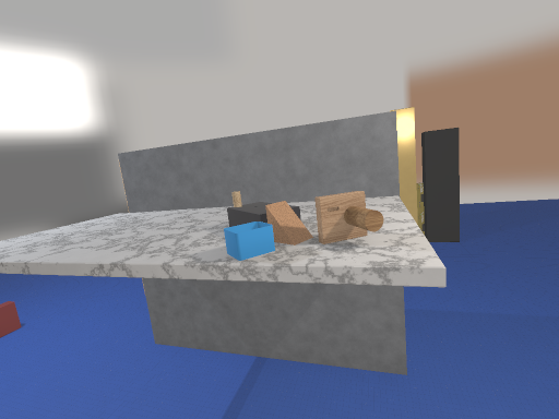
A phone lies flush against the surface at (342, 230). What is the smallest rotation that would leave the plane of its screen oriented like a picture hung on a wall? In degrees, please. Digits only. 0
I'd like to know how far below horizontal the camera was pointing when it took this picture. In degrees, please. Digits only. 9
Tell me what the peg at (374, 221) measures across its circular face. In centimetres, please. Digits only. 3.6
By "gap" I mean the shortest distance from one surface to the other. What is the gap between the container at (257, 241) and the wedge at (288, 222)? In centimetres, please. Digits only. 2.5
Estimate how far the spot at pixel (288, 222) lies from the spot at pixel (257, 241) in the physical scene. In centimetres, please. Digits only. 10.3
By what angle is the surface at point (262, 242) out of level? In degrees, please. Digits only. 90
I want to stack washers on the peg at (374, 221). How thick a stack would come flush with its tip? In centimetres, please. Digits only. 6.8
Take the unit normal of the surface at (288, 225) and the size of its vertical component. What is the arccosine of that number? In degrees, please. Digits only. 48
